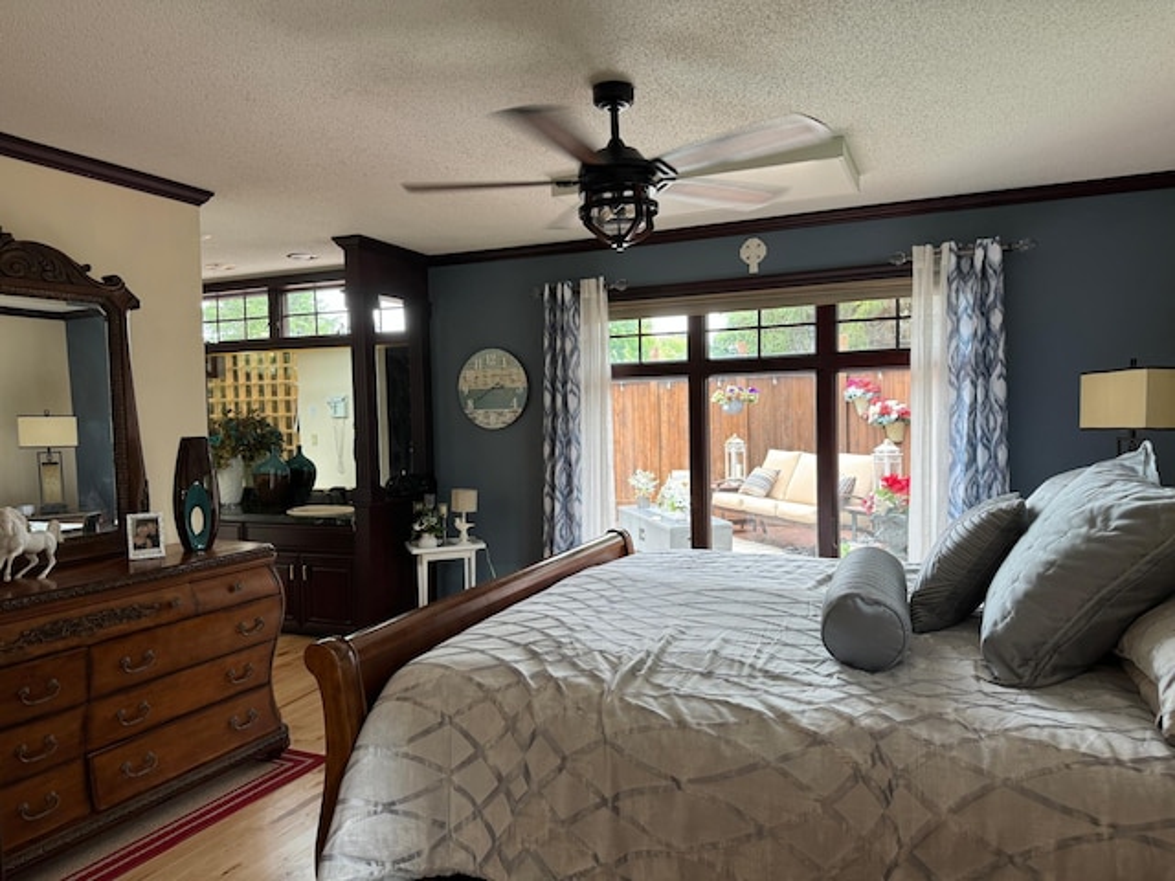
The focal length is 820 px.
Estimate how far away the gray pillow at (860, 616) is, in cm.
188.8
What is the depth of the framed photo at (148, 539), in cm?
310.7
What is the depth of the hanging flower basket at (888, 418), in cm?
448.4
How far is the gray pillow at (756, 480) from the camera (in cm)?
487.9
